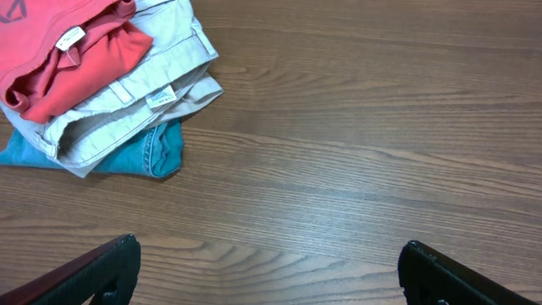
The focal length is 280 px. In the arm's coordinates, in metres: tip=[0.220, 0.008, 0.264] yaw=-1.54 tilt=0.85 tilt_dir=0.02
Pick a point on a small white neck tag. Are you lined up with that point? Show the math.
Small white neck tag: pixel (72, 36)
Where the gripper would land if it went straight down: (268, 263)
Error right in the picture: about -0.211 m
Error up in the picture: about 0.220 m
Picture right, in the arm's axes = (cos(yaw), sin(yaw)) = (cos(-1.54), sin(-1.54)) = (0.031, -1.000)
Picture up, in the arm's axes = (-sin(yaw), cos(yaw)) = (1.000, 0.031)
Move = error right * picture right + error up * picture up = -0.211 * (0.031, -1.000) + 0.220 * (1.000, 0.031) = (0.213, 0.218) m
Goal = tip + move = (0.220, 0.008) + (0.213, 0.218) = (0.433, 0.226) m
Length of the move = sqrt(0.213^2 + 0.218^2) = 0.305 m
Lined up (within 0.02 m)? 0.305 >= 0.02, so no
